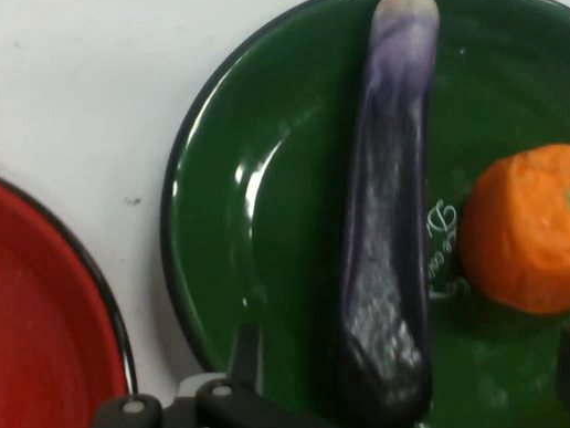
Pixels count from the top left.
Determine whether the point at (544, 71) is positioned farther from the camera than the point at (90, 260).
Yes
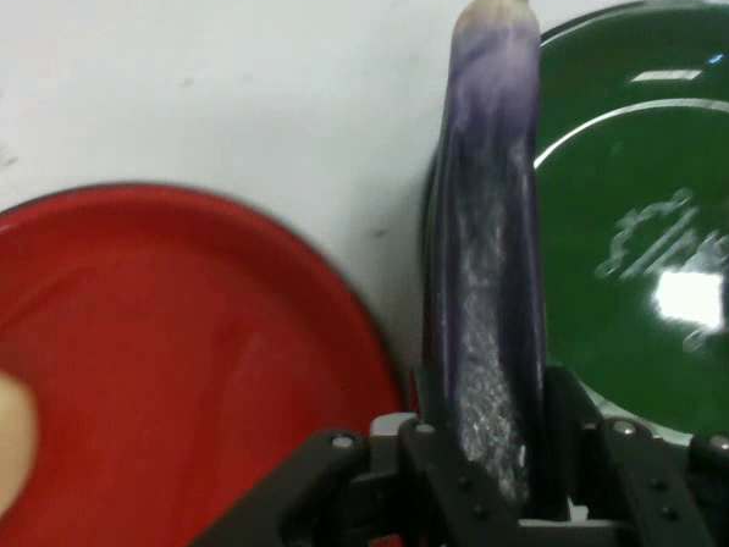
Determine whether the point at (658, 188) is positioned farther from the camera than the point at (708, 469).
Yes
